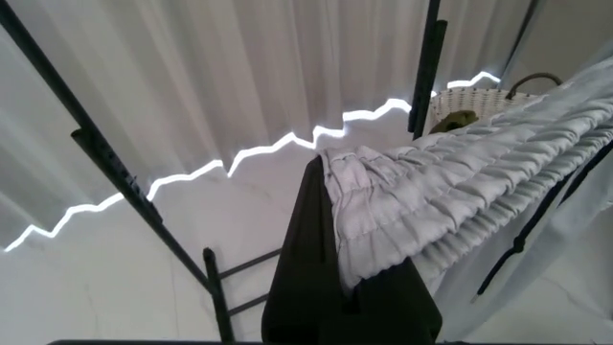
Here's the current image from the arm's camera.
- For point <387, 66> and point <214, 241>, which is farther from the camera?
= point <387, 66>
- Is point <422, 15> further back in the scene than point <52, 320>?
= Yes
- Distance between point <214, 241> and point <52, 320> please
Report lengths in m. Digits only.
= 0.59
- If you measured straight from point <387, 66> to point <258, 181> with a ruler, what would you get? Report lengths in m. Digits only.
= 0.83
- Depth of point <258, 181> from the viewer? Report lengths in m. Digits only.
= 1.42
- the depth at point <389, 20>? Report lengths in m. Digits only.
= 1.34
